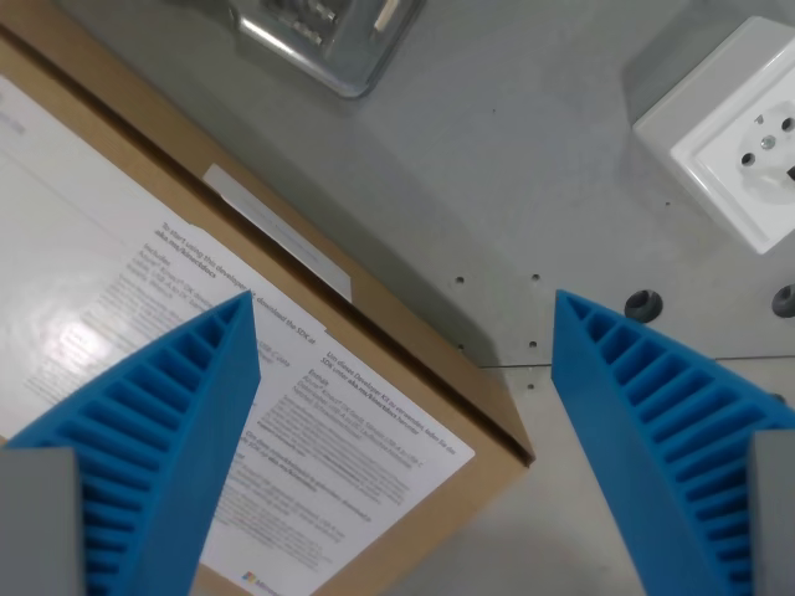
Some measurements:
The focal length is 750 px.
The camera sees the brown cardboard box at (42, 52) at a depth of 0.261 m.
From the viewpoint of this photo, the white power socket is 0.280 m away.
